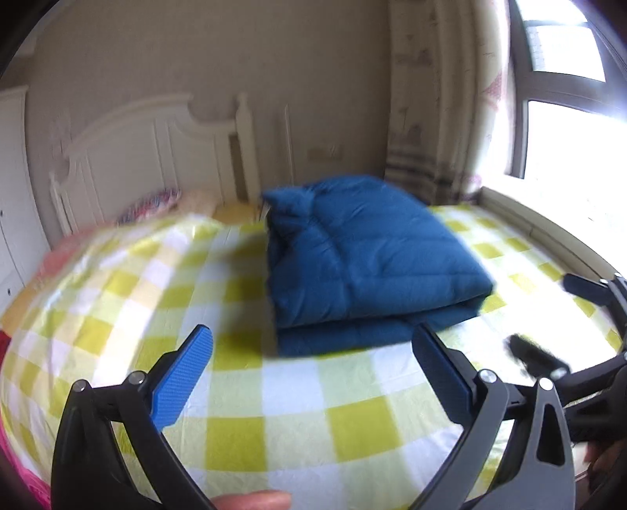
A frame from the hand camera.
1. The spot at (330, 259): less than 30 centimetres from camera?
yes
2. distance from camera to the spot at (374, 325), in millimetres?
~244 millimetres
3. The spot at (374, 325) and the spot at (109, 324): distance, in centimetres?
~34.0 centimetres
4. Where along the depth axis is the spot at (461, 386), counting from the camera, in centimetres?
~6.2 centimetres
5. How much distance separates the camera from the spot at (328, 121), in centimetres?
~105.8 centimetres
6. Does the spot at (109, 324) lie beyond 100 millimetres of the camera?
yes
